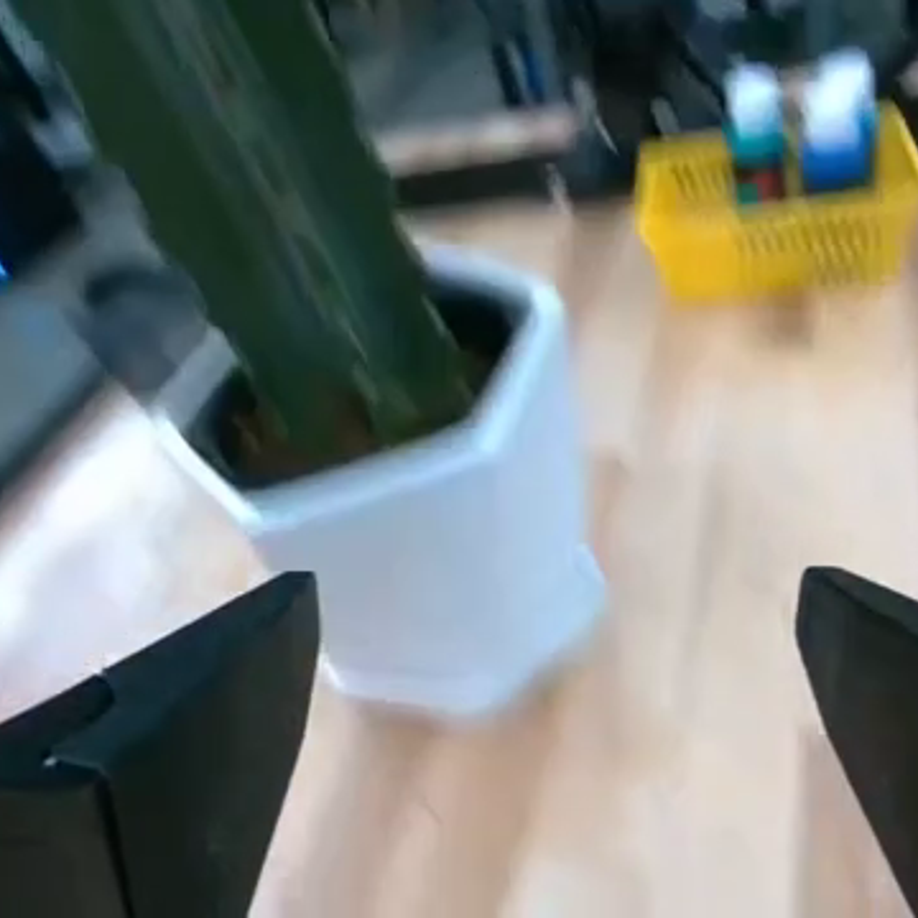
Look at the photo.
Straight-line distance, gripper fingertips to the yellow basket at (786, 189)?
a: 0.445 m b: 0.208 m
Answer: a
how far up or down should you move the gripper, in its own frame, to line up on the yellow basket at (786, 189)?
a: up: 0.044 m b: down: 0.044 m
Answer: a
